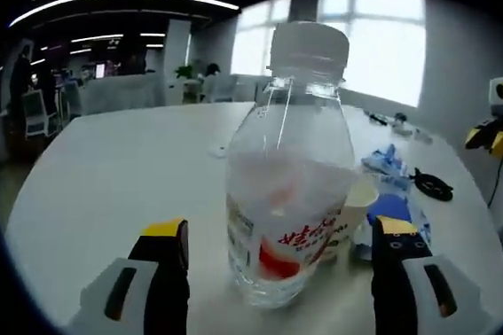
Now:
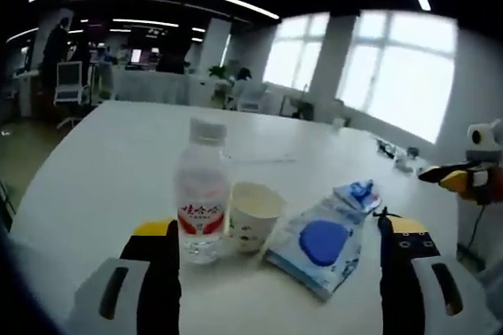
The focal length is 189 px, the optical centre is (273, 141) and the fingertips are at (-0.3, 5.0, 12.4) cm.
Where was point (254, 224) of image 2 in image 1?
[351, 219]
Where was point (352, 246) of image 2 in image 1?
[416, 213]
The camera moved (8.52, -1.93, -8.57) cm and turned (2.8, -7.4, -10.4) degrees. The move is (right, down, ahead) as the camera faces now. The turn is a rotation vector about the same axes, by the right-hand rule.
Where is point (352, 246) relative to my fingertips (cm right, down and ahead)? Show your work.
Same point in image 1: (416, 213)
Lens distortion: too large to triangulate
Estimated depth ≈ 26.5 cm
Right of the camera ≈ 13.4 cm
Down from the camera ≈ 18.0 cm
From the fingertips = (right, down, depth) - fingertips = (13.4, 18.0, 26.5) - (-0.3, 5.0, 12.4) = (13.7, 13.0, 14.1) cm
Between the fingers? no
